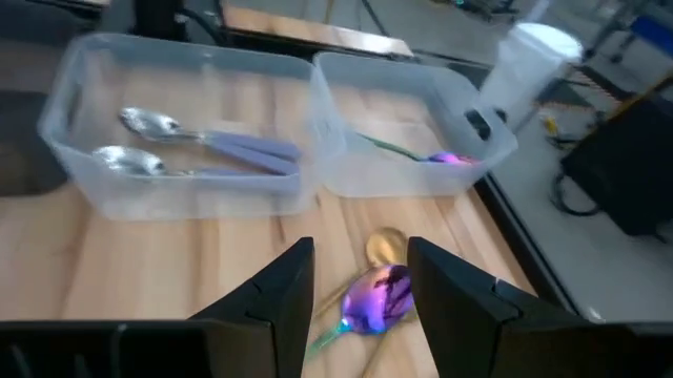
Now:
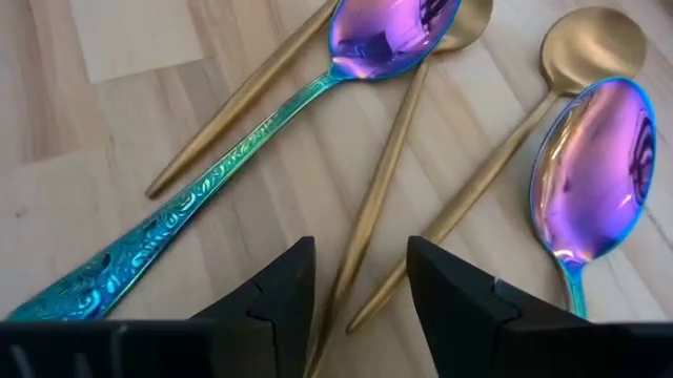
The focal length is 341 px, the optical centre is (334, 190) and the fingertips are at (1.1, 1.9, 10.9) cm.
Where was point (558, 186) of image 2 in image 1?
out of view
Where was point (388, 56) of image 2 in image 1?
[368, 328]
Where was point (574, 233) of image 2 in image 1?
out of view
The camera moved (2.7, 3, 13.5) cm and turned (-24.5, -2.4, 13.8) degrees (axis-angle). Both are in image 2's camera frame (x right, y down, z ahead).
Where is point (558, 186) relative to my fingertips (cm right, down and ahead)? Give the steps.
Match in image 1: out of view, so can't triangulate
Estimated depth ≈ 11.7 cm
Right of the camera = (x − centre x) × depth ÷ focal length = (558 − 334) × 11.7 ÷ 341 = 7.7 cm
Down from the camera = (y − centre y) × depth ÷ focal length = (186 − 190) × 11.7 ÷ 341 = -0.1 cm
From the fingertips = (right, down, depth) − fingertips = (7.7, -0.1, 11.7) − (1.1, 1.9, 10.9) = (6.6, -2.0, 0.8) cm
Between the fingers? no
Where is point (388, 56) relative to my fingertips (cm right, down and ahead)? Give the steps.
Match in image 1: (368, 328)
Lens distortion: small
Corrected for the turn = (368, 328) rotated by (24.5, 2.4, -13.8) degrees = (393, 164)
Parallax in y = 164 − 56 = 108 px
Pixels from centre = 164 − 190 = -26 px
Depth = (focal length × move down − pixels from centre × move ahead) ÷ parallax = (341 × 3 − (-26) × 13.5) ÷ 108 = (1023 − (-351)) ÷ 108 = 1374 ÷ 108 = 12.7 cm
Right of the camera = (x − centre x) × depth ÷ focal length = (388 − 334) × 12.7 ÷ 341 = 2.0 cm
Down from the camera = (y − centre y) × depth ÷ focal length = (56 − 190) × 12.7 ÷ 341 = -5.0 cm
From the fingertips = (right, down, depth) − fingertips = (2.0, -5.0, 12.7) − (1.1, 1.9, 10.9) = (0.9, -6.9, 1.8) cm
Between the fingers? no
